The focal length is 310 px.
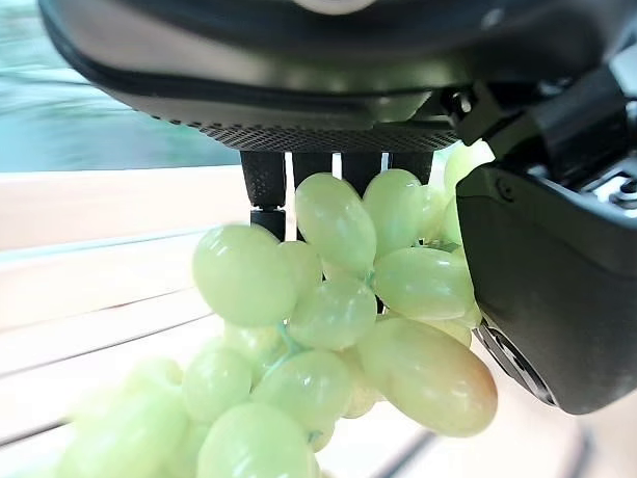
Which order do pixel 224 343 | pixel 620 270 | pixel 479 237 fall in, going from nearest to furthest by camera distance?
pixel 620 270
pixel 479 237
pixel 224 343

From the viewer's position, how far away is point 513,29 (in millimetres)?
46

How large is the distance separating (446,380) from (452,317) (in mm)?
17

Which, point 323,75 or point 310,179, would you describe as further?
point 310,179

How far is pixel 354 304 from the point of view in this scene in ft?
0.266

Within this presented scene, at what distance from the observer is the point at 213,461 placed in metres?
0.083

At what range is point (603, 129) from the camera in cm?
5.2

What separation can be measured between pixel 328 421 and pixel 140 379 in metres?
0.078

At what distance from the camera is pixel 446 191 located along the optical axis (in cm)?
9.7

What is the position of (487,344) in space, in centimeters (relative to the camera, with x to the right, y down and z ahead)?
(5.0, 3.1, 8.9)

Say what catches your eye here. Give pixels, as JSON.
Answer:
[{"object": "grapes", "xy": [336, 300]}]

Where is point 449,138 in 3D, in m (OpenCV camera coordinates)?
(0.033, -0.025, 0.078)

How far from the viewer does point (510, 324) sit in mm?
73

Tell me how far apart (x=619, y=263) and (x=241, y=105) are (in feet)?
0.235

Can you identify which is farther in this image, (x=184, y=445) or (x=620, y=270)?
(x=184, y=445)

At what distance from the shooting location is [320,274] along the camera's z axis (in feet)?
0.287

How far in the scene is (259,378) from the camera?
9.0 cm

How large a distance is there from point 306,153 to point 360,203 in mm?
24
